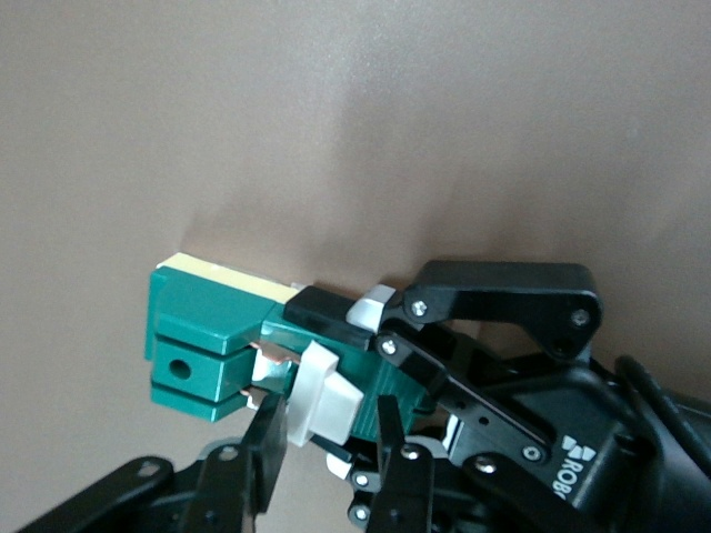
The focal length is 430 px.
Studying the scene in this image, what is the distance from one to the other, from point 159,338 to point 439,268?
0.103 m

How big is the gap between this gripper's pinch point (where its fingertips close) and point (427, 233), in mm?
83

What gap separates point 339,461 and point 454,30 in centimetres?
17.0

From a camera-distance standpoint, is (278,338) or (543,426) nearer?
(543,426)

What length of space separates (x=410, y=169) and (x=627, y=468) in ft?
0.396

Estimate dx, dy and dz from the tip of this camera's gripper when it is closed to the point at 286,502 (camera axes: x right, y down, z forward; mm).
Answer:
(-28, 66, 65)

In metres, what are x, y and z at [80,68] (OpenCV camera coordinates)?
(-0.112, -0.080, 0.171)

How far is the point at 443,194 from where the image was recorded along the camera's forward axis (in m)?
0.164

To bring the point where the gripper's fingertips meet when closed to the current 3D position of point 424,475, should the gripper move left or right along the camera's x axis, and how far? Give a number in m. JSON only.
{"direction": "right", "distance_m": 0.027}

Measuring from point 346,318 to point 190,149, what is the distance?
0.094 meters

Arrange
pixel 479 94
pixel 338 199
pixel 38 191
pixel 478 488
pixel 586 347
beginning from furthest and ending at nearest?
pixel 38 191
pixel 338 199
pixel 479 94
pixel 586 347
pixel 478 488

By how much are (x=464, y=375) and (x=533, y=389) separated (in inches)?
0.85

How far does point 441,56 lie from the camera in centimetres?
14.9

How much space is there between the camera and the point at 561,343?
0.130 m

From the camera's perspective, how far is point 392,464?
0.368ft

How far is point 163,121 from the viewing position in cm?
17.2

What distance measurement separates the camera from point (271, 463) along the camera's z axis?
0.139 meters

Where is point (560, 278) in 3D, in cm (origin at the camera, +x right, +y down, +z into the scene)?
(6.2, 0.3, 13.1)

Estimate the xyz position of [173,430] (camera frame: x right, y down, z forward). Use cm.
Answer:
(-9.7, 8.6, 22.6)

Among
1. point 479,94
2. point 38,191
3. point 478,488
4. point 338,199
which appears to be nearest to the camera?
point 478,488

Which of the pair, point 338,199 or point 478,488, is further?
point 338,199

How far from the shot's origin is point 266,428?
135mm

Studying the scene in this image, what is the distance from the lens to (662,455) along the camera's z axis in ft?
0.384

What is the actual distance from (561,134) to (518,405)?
94 millimetres

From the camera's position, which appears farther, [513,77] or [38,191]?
[38,191]

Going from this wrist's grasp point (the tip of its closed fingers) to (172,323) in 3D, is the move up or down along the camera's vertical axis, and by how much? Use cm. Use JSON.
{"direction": "up", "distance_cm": 4.0}

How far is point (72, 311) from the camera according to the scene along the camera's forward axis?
0.693 ft
